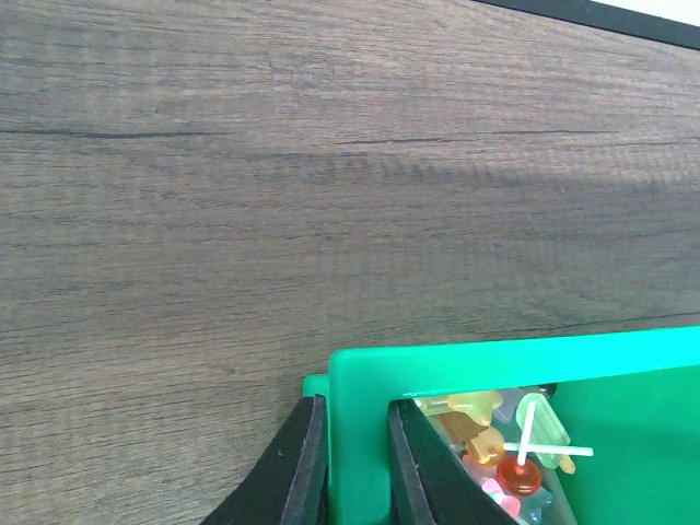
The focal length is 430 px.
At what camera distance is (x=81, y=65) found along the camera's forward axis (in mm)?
149

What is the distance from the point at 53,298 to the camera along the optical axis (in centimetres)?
13.4

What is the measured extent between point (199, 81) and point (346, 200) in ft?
0.24

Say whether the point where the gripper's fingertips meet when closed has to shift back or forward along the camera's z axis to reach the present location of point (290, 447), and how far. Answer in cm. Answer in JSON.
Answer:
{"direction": "back", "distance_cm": 2.7}

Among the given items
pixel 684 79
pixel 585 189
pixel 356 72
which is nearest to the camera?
pixel 356 72

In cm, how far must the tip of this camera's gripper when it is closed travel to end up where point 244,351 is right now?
6.7

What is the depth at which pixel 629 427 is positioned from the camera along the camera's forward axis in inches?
6.07

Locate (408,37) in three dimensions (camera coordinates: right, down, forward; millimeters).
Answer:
(25, -107, 199)

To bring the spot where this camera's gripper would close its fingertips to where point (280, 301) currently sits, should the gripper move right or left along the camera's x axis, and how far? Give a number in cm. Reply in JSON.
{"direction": "left", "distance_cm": 2.8}

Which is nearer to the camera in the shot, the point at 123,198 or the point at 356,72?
the point at 123,198

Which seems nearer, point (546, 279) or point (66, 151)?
point (66, 151)

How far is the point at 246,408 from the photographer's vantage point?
147 mm

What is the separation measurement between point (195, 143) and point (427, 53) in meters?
0.12

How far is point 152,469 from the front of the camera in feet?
0.44

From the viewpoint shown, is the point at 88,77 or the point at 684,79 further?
the point at 684,79

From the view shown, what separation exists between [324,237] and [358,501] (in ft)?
0.34

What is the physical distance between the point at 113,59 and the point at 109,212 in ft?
0.19

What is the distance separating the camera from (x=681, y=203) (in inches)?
9.55

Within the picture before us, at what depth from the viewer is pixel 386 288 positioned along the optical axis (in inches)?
6.78

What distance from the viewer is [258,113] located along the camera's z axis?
0.17 metres

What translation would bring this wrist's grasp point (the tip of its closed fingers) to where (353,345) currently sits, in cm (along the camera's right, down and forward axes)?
(-0.1, -0.5, 6.8)

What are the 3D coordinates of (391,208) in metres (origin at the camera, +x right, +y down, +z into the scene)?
(0.015, -0.024, 0.179)

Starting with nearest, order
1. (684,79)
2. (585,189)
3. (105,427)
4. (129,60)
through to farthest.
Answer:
(105,427) < (129,60) < (585,189) < (684,79)

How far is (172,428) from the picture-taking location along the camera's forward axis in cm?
13.8

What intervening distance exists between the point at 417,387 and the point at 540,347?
0.03 meters

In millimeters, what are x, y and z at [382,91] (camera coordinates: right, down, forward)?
(12, -77, 189)

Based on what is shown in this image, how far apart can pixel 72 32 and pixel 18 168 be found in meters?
0.05
